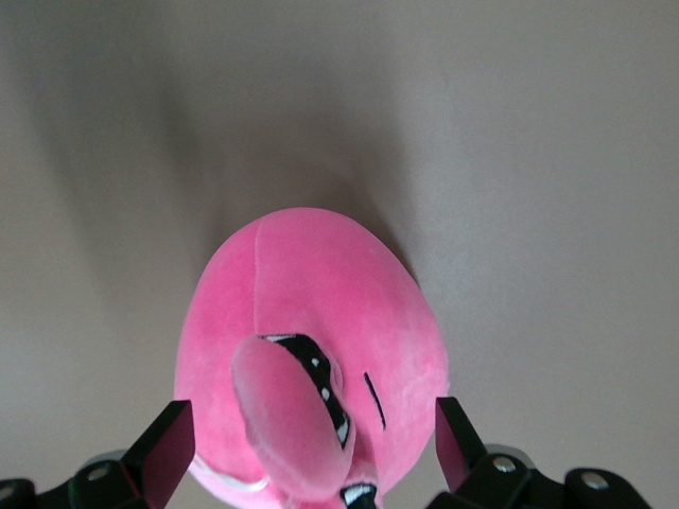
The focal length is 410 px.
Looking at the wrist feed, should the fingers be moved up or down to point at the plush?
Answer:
up
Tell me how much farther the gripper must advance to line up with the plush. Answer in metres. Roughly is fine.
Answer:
0.01
